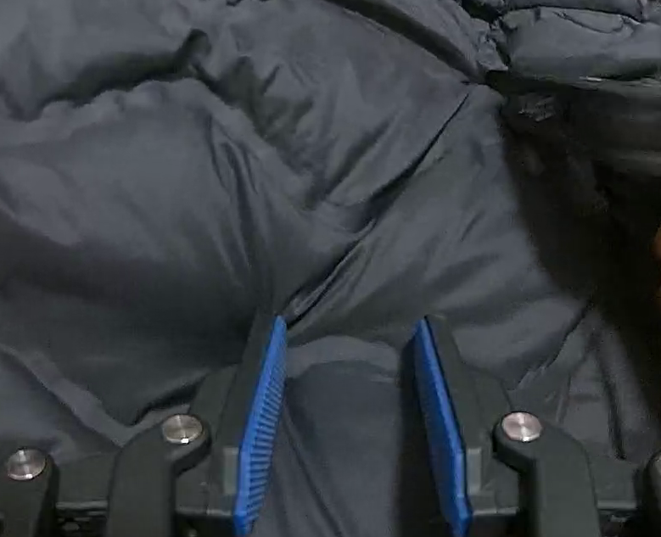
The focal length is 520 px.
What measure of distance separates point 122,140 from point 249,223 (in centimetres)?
3.5

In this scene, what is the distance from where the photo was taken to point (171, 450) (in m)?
0.076

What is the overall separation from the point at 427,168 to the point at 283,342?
0.202ft

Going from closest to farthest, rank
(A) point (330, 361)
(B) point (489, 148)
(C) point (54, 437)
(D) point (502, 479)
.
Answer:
(D) point (502, 479), (C) point (54, 437), (A) point (330, 361), (B) point (489, 148)

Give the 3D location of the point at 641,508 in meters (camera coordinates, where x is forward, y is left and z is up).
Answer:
(0.065, -0.047, -0.039)

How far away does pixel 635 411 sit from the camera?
0.124 meters

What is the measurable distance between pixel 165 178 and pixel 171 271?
0.021m

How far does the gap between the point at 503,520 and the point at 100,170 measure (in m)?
0.102

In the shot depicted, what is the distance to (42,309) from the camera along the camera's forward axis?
0.335 feet

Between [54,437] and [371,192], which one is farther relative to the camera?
[371,192]

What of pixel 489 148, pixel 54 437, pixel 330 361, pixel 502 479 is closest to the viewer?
pixel 502 479

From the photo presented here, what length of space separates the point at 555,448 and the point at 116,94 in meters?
0.119

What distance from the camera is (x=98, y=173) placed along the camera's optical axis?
0.345ft

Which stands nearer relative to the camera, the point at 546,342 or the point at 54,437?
the point at 54,437

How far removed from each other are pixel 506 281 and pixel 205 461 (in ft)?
0.292

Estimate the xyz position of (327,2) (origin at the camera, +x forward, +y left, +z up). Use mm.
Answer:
(149, 2, 83)

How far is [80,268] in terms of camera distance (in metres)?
0.102

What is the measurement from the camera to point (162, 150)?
11.4 cm

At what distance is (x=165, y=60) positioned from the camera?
0.387 ft

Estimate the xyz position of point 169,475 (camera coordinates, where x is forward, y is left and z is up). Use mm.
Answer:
(71, 24, -31)

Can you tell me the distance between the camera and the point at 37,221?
0.096 meters

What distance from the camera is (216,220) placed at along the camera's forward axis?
0.380 feet

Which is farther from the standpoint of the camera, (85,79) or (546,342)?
(546,342)
